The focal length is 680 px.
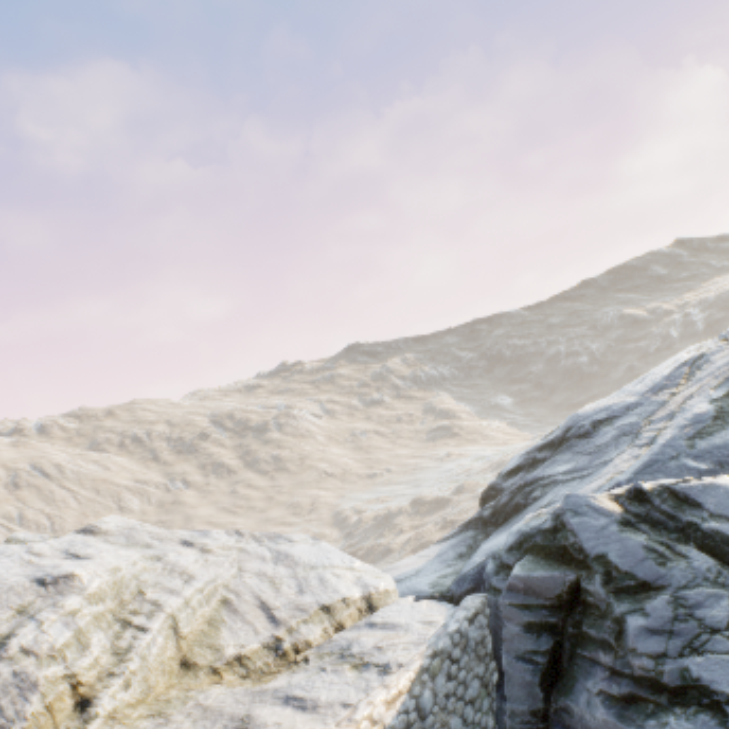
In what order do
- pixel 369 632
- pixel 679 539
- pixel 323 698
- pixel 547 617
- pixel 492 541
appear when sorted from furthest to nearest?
pixel 492 541 > pixel 369 632 > pixel 323 698 > pixel 547 617 > pixel 679 539

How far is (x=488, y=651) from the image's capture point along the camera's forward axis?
39.1 ft

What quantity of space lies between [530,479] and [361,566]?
529 cm

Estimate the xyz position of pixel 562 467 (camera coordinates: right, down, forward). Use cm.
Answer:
(530, 282, 1735)

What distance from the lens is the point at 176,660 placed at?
1342 cm

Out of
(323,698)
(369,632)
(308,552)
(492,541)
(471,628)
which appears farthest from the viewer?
(308,552)

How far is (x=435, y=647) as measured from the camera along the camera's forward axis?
414 inches

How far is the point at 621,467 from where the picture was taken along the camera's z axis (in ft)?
45.7

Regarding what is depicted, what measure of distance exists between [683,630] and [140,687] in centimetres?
955

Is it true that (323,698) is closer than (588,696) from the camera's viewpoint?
No

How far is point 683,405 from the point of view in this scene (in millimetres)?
14659

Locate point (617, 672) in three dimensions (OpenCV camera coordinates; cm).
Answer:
(341, 417, 834)

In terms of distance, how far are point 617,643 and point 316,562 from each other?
1069 centimetres

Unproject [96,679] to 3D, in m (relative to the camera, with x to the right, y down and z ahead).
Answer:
(-4.80, 5.75, 12.02)

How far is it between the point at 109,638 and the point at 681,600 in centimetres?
1075

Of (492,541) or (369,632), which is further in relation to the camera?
(492,541)

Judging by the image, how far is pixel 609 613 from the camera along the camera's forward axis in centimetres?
879

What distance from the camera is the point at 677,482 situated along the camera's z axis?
32.4 ft

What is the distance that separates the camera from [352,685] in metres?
11.1

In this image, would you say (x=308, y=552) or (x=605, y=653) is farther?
(x=308, y=552)

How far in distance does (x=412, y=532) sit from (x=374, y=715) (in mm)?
69240

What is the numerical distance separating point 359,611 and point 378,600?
1.84 ft

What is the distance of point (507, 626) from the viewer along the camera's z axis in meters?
10.1
